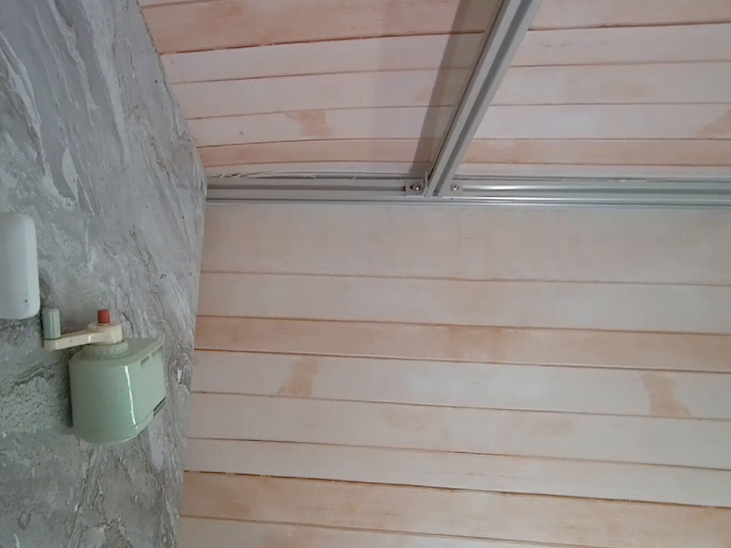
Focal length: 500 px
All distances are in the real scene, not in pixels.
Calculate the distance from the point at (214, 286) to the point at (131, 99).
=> 0.392 m.
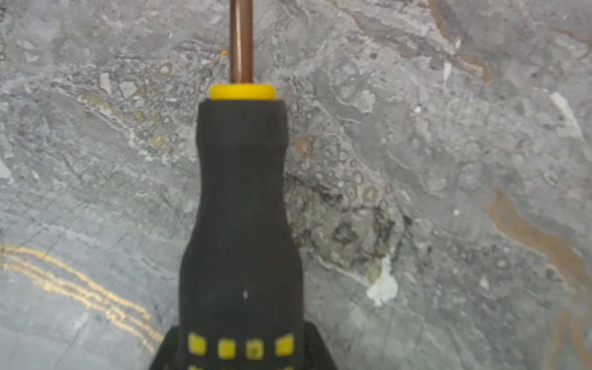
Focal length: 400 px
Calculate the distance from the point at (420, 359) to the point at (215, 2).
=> 0.105 m.
